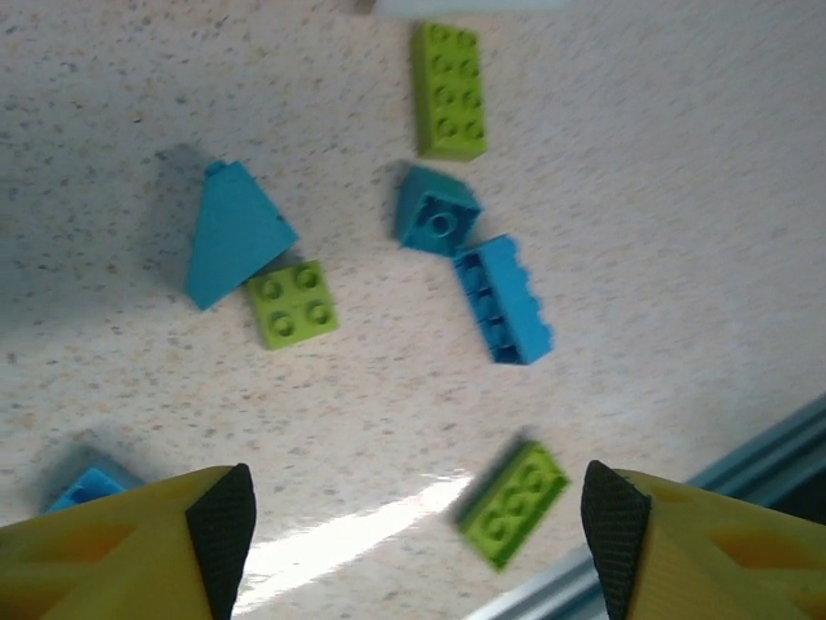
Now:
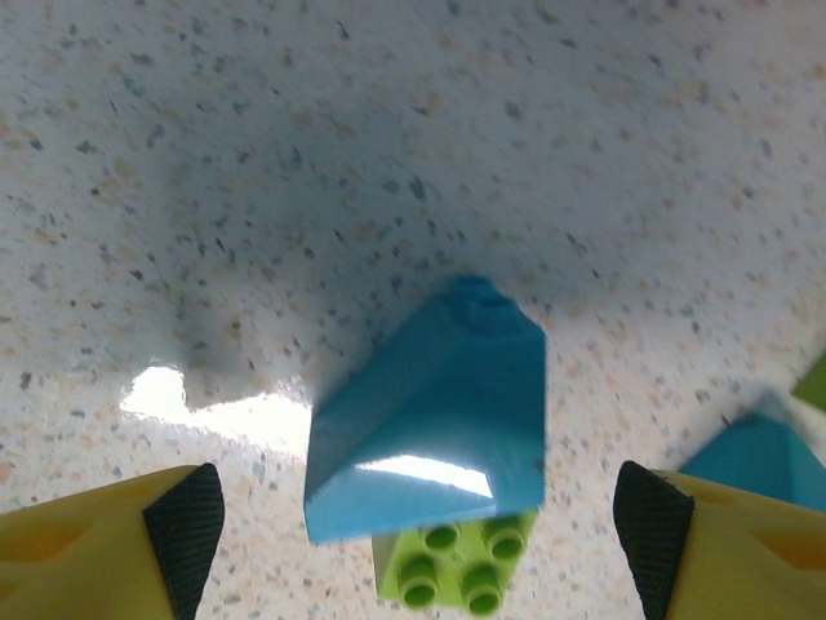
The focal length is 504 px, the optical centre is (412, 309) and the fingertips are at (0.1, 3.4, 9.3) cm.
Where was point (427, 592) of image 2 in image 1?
[290, 329]
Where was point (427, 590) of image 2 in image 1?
[290, 328]
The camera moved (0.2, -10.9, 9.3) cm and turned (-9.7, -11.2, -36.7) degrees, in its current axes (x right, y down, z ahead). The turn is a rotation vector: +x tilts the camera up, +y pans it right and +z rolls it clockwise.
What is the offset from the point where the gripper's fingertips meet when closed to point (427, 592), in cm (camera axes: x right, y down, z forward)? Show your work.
In image 1: (290, 329)
Lens distortion: small
Without the rotation = (290, 329) rotated by (9.7, 11.2, 36.7) degrees = (422, 203)
Shift in y = 203 − 592 = -389 px
Pixels from centre = 203 − 309 = -106 px
Depth = (focal length × move down − pixels from centre × move ahead) / shift = (504 × (-10.9) − (-106) × 9.3) / (-389) = (-5493.6 − (-985.8)) / (-389) = -4507.8 / (-389) = 11.6 cm
Right of the camera = (x − centre x) × depth / focal length = (427 − 412) × 11.6 / 504 = 0.3 cm
Down from the camera = (y − centre y) × depth / focal length = (592 − 309) × 11.6 / 504 = 6.5 cm
From the fingertips = (right, down, depth) − fingertips = (0.3, 6.5, 11.6) − (0.1, 3.4, 9.3) = (0.2, 3.1, 2.3) cm
Between the fingers? no
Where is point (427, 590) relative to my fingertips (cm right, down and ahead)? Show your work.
In image 1: (290, 328)
Lens distortion: small
Without the rotation = (290, 328) rotated by (9.7, 11.2, 36.7) degrees = (422, 202)
Shift in y = 202 − 590 = -388 px
Pixels from centre = 202 − 309 = -107 px
Depth = (focal length × move down − pixels from centre × move ahead) / shift = (504 × (-10.9) − (-107) × 9.3) / (-388) = (-5493.6 − (-995.1)) / (-388) = -4498.5 / (-388) = 11.6 cm
Right of the camera = (x − centre x) × depth / focal length = (427 − 412) × 11.6 / 504 = 0.3 cm
Down from the camera = (y − centre y) × depth / focal length = (590 − 309) × 11.6 / 504 = 6.5 cm
From the fingertips = (right, down, depth) − fingertips = (0.3, 6.5, 11.6) − (0.1, 3.4, 9.3) = (0.2, 3.1, 2.3) cm
Between the fingers? no
